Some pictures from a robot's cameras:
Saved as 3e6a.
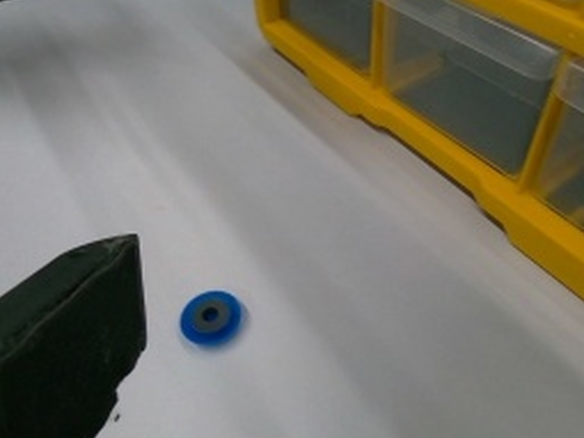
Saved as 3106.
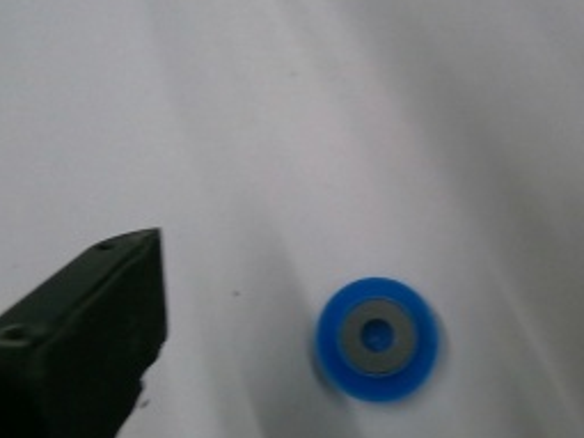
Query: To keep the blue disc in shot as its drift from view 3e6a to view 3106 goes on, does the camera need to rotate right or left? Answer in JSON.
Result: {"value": "right"}
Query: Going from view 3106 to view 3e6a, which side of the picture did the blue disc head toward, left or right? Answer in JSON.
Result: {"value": "left"}
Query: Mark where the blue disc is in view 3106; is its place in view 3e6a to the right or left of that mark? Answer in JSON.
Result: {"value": "left"}
